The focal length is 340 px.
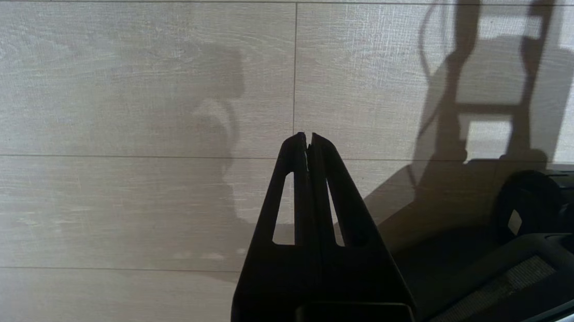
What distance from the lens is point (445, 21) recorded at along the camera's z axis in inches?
15.70

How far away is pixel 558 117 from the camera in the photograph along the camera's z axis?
0.45 meters

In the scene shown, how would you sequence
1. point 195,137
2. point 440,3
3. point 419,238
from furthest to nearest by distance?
point 419,238, point 195,137, point 440,3

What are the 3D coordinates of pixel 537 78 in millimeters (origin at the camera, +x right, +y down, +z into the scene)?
(315, -104, 426)

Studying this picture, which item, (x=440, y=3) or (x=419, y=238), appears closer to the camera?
(x=440, y=3)

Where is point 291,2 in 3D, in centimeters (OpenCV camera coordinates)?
(0.6, -18.4, 38.9)

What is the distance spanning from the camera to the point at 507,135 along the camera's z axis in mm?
456

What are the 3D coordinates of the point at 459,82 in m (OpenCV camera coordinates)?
(0.218, -0.099, 0.428)

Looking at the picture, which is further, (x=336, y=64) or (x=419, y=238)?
(x=419, y=238)

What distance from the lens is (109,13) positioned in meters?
0.39

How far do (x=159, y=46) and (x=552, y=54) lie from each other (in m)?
0.48

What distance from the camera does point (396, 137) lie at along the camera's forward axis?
0.46 m

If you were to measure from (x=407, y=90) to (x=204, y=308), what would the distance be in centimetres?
47.4

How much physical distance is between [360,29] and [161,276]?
477 millimetres

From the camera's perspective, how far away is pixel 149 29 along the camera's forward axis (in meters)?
0.40

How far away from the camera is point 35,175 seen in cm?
47.5

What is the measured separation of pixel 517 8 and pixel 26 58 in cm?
59.8

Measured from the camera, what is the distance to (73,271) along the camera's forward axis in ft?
1.78

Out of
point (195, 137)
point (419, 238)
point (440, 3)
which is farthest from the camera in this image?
point (419, 238)

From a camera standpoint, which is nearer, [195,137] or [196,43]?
[196,43]

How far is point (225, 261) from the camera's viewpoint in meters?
0.53

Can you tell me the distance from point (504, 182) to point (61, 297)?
73.1 centimetres

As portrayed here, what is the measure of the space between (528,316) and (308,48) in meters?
0.34
